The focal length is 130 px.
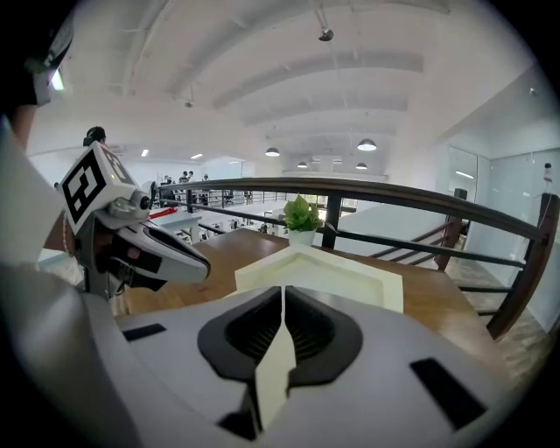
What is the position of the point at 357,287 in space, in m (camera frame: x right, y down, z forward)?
(0.188, 0.161, 0.287)

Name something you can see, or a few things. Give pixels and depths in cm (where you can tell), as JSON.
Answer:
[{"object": "tray", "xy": [385, 284], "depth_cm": 22.3}, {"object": "sheet", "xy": [273, 368]}]

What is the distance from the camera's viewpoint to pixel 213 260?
15.94 inches

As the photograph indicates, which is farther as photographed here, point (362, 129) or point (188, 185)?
point (362, 129)

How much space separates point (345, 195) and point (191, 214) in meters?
1.050

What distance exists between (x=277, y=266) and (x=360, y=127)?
509.6 cm

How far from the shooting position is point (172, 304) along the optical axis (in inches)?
8.44

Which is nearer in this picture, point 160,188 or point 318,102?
point 160,188

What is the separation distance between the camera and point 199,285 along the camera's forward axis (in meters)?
0.286

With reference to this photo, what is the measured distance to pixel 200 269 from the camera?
0.417ft

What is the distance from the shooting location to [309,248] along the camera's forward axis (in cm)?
39.6

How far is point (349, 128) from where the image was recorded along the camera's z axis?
356.9cm

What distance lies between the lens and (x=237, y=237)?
61.2cm

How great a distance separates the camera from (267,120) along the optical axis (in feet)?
12.551

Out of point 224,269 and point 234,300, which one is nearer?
point 234,300

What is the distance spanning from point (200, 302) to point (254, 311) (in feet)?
0.862

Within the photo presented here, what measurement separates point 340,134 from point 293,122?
171.4 cm

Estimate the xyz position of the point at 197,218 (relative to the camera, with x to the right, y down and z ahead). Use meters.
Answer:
(-0.630, -0.035, 0.890)
